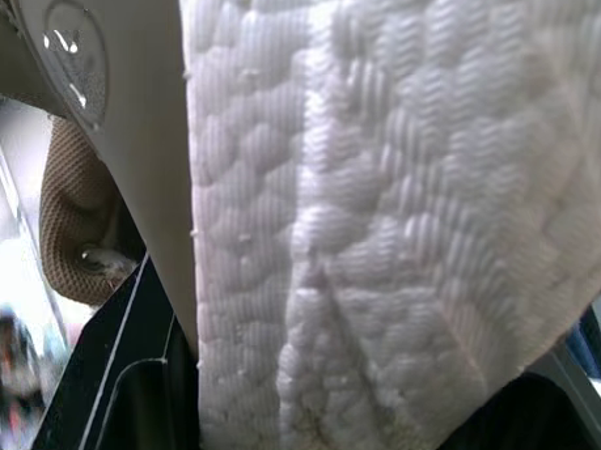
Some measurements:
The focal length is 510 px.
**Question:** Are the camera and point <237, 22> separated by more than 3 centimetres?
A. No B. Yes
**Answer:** B. Yes

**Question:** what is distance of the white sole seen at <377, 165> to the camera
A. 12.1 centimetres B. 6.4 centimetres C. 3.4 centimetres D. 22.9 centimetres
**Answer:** B. 6.4 centimetres

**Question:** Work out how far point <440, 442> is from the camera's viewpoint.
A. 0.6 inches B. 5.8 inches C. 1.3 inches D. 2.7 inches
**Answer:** D. 2.7 inches

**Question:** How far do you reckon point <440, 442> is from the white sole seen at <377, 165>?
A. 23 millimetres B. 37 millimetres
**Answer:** B. 37 millimetres

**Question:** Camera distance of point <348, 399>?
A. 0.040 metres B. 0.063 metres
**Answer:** B. 0.063 metres

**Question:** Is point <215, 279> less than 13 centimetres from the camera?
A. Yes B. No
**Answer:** A. Yes

